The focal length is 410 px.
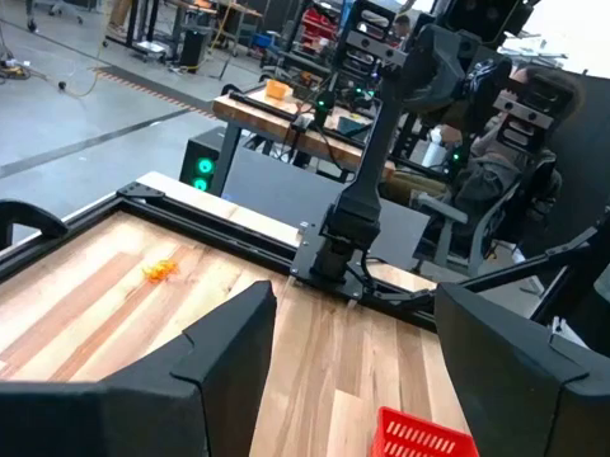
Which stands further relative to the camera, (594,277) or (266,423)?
(594,277)

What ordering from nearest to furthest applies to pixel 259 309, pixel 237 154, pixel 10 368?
1. pixel 259 309
2. pixel 10 368
3. pixel 237 154

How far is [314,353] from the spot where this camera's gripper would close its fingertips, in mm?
465

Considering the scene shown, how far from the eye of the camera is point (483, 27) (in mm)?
331

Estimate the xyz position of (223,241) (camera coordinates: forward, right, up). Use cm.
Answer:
(69.8, -13.6, -2.3)

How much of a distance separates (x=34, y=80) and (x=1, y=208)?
407.2cm

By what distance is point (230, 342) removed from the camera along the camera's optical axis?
0.233ft

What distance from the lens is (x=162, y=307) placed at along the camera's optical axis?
20.98 inches

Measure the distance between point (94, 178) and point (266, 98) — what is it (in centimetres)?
136.3

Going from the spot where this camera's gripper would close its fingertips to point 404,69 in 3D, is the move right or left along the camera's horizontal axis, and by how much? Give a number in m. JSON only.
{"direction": "right", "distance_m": 0.066}

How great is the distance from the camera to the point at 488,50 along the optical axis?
0.33 metres

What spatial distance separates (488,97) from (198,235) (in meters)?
0.52

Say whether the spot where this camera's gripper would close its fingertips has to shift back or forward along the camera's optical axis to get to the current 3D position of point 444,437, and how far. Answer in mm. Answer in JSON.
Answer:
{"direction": "forward", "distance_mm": 318}

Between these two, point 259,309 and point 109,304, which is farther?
point 109,304

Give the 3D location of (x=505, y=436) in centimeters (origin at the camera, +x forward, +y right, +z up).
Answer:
(7.2, 3.6, -3.8)

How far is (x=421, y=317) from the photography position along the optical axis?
68.5 centimetres

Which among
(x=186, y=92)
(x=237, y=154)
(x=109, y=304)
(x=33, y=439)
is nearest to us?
(x=33, y=439)

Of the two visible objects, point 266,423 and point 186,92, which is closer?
point 266,423

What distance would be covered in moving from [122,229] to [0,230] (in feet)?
0.50

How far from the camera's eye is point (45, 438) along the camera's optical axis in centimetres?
3.6

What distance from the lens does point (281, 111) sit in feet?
5.95

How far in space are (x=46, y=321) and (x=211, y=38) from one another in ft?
19.11

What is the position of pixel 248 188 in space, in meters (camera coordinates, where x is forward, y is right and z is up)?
(1.688, -0.227, 0.162)

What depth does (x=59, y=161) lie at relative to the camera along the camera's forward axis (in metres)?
2.68

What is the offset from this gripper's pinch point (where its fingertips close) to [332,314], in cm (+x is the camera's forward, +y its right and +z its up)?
(53.4, 2.9, -11.4)

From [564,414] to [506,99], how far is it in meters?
0.32

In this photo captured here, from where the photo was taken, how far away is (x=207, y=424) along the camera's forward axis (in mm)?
61
